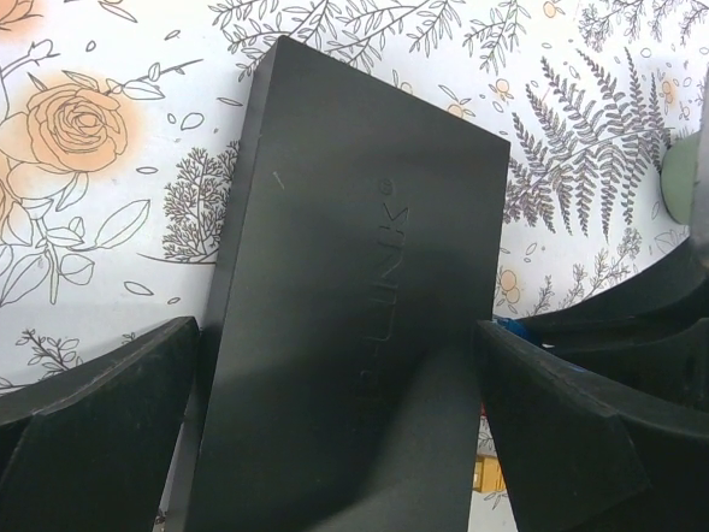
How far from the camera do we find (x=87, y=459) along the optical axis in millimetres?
83

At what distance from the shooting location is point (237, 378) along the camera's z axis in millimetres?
127

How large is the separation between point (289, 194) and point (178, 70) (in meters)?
0.059

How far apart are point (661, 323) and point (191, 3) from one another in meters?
0.177

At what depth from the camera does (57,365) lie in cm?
13.2

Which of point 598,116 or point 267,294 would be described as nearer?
point 267,294

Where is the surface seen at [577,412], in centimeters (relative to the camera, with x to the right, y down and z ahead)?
(4.0, 2.6, 8.6)

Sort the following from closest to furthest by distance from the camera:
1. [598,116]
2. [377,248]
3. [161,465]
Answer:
[161,465] → [377,248] → [598,116]

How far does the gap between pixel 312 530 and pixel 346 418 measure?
0.033 m

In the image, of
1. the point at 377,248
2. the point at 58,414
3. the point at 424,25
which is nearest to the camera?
the point at 58,414

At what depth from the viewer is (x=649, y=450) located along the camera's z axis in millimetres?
66

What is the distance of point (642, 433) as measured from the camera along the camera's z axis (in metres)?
0.068

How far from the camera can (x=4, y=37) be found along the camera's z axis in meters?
0.128

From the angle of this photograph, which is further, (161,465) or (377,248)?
(377,248)

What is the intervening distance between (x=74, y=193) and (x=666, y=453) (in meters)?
0.151

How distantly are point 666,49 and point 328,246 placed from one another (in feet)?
0.906

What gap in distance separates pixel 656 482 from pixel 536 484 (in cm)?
4.3

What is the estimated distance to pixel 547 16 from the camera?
0.786ft

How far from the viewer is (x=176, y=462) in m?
0.137

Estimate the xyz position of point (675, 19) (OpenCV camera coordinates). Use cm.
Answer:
(19.8, -15.2, 29.7)

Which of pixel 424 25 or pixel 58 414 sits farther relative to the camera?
pixel 424 25

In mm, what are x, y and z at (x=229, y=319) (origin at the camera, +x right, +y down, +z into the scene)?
(-34, 15, 127)

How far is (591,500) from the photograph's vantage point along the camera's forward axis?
0.081 meters
